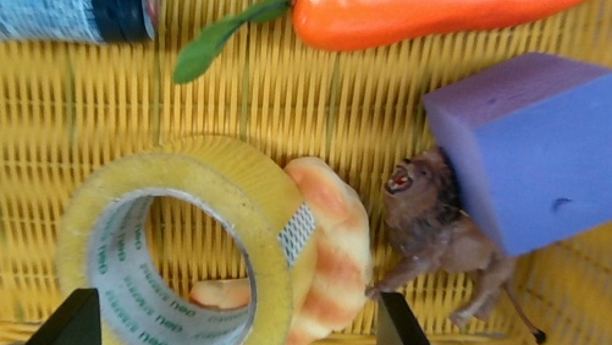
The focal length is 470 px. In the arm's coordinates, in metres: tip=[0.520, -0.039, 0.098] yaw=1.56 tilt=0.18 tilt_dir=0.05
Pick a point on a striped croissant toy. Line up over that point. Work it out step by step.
Striped croissant toy: pixel (335, 245)
Spot straight below the gripper: (245, 262)
Offset right in the image ≈ 0.042 m
Offset up in the image ≈ -0.017 m (as if seen from straight overhead; perspective puts the point's pixel above the landing spot)
Image right, in the arm's axes = (cos(yaw), sin(yaw)) = (cos(1.56), sin(1.56)) = (0.011, 1.000)
Image up, in the arm's axes = (-sin(yaw), cos(yaw)) = (-1.000, 0.011)
Move = offset right × image right + offset up × image up = 0.042 × (0.011, 1.000) + (-0.017) × (-1.000, 0.011) = (0.017, 0.042) m
New position = tip + move = (0.520, -0.039) + (0.017, 0.042) = (0.537, 0.003) m
Length of the move = √(0.017² + 0.042²) = 0.045 m
Already lined up (within 0.02 m)? 0.045 ≥ 0.02, so no
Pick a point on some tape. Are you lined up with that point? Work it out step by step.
Tape: pixel (187, 263)
Spot straight below the gripper: (245, 262)
Offset right in the image ≈ -0.037 m
Offset up in the image ≈ -0.047 m
Image right, in the arm's axes = (cos(yaw), sin(yaw)) = (cos(1.56), sin(1.56)) = (0.011, 1.000)
Image up, in the arm's axes = (-sin(yaw), cos(yaw)) = (-1.000, 0.011)
Move = offset right × image right + offset up × image up = -0.037 × (0.011, 1.000) + (-0.047) × (-1.000, 0.011) = (0.047, -0.038) m
New position = tip + move = (0.520, -0.039) + (0.047, -0.038) = (0.567, -0.077) m
Length of the move = √(0.047² + (-0.038)²) = 0.060 m
Lined up (within 0.02 m)? 0.060 ≥ 0.02, so no
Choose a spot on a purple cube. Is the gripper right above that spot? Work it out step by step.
Purple cube: pixel (534, 147)
Spot straight below the gripper: (245, 262)
Offset right in the image ≈ 0.114 m
Offset up in the image ≈ 0.044 m
Image right, in the arm's axes = (cos(yaw), sin(yaw)) = (cos(1.56), sin(1.56)) = (0.011, 1.000)
Image up, in the arm's axes = (-sin(yaw), cos(yaw)) = (-1.000, 0.011)
Move = offset right × image right + offset up × image up = 0.114 × (0.011, 1.000) + 0.044 × (-1.000, 0.011) = (-0.043, 0.114) m
New position = tip + move = (0.520, -0.039) + (-0.043, 0.114) = (0.477, 0.075) m
Length of the move = √((-0.043)² + 0.114²) = 0.122 m
Lined up (within 0.02 m)? 0.122 ≥ 0.02, so no
